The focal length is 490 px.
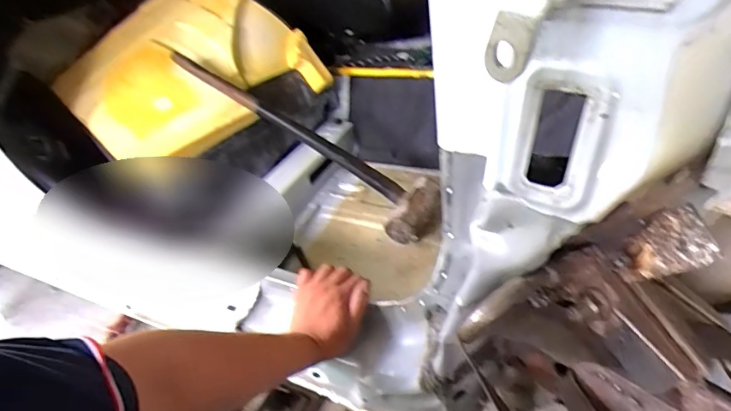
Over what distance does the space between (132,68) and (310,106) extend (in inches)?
15.72

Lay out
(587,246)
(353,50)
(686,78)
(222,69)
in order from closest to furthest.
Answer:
(686,78), (587,246), (222,69), (353,50)

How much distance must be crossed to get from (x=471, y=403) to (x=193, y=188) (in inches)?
29.00

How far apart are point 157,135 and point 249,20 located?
0.350m

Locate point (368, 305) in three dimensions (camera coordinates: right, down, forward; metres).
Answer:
(0.004, 0.136, 0.663)

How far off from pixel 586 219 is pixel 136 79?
99.4 centimetres

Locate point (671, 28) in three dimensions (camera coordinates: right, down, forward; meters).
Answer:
(0.173, -0.100, 0.275)

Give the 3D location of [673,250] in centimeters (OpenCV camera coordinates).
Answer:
(23.6, 3.5, 37.3)

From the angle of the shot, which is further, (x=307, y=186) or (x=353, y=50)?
(x=353, y=50)

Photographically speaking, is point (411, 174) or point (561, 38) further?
point (411, 174)

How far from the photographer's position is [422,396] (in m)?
0.581

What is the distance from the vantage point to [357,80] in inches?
49.41

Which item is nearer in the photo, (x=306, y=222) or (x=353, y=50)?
(x=306, y=222)

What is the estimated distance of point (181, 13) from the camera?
46.44 inches

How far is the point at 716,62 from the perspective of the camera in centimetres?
27.7

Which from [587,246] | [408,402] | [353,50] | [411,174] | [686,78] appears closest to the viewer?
[686,78]

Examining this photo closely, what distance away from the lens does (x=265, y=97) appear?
1156 millimetres

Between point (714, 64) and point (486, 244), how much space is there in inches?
8.15

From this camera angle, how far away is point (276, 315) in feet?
2.473

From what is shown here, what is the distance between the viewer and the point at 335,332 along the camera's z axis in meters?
0.636

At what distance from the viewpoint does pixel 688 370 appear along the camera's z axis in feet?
1.267

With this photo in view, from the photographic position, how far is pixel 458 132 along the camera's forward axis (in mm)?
493

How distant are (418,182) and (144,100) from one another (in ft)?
1.962
